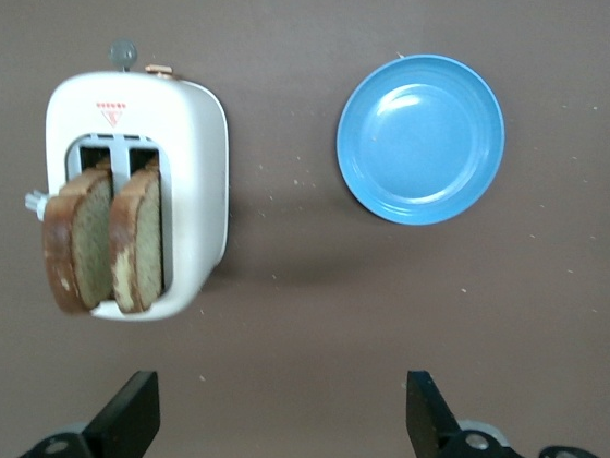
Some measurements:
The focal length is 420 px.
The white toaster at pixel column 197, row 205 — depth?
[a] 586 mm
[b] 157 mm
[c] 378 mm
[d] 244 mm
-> [c]
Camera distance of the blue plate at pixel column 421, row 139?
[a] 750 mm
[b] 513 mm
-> [b]
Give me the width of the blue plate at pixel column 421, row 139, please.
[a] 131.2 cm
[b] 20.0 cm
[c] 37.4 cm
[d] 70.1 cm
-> [b]
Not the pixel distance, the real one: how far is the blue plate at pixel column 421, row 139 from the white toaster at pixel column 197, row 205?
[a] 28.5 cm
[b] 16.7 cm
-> [a]
